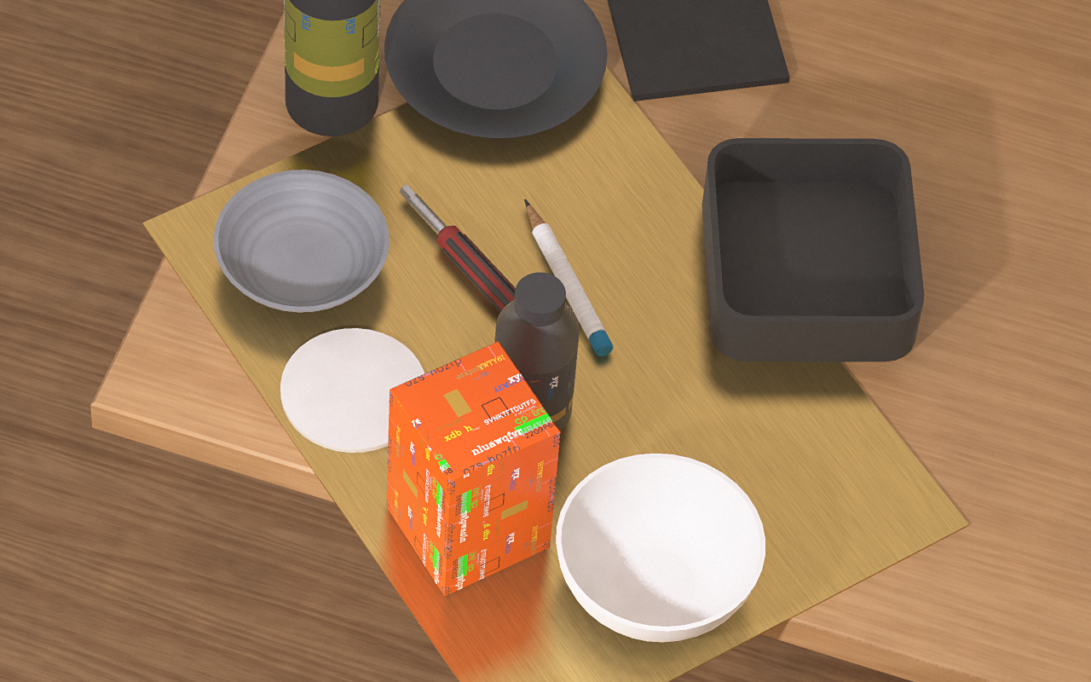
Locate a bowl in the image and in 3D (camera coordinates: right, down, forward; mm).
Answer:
(660, 546), at (68, 123, 2356)

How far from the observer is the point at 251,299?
2.451 meters

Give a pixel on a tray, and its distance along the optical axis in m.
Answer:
[811, 250], 2.490 m

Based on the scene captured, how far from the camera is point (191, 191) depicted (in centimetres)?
327.2

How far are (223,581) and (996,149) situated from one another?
2.628ft

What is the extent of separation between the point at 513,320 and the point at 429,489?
0.401ft

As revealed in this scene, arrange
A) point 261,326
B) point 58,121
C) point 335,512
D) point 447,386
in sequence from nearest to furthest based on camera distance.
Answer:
1. point 447,386
2. point 261,326
3. point 335,512
4. point 58,121

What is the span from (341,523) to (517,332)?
789 millimetres

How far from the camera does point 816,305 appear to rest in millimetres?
2466

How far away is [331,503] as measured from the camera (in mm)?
3101

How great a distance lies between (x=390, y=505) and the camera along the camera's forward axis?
7.737ft

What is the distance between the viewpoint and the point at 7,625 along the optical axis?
3023mm

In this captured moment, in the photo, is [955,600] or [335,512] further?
[335,512]

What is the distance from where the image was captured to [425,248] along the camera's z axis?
2.480 meters

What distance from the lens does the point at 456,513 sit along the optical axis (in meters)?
2.264

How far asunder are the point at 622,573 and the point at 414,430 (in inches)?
6.83

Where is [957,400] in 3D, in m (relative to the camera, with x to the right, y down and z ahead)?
(0.254, 0.036, 2.435)

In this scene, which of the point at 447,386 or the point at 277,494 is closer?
the point at 447,386

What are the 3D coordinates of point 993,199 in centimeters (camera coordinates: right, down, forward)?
(28.6, -9.0, 252.6)
